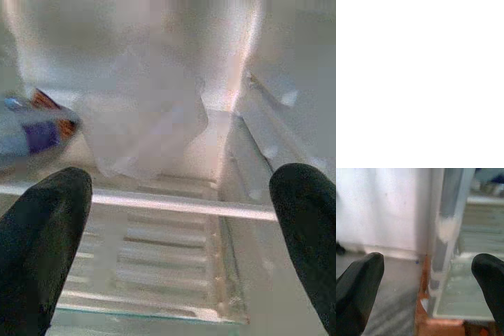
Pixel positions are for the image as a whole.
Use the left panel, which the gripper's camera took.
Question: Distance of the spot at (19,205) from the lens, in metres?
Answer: About 0.068 metres.

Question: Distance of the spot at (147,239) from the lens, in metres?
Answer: About 0.394 metres.

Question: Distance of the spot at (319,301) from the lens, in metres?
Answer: About 0.075 metres.

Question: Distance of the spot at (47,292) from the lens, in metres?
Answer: About 0.069 metres.

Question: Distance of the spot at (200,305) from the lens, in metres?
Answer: About 0.331 metres.

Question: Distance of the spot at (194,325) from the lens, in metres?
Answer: About 0.320 metres.

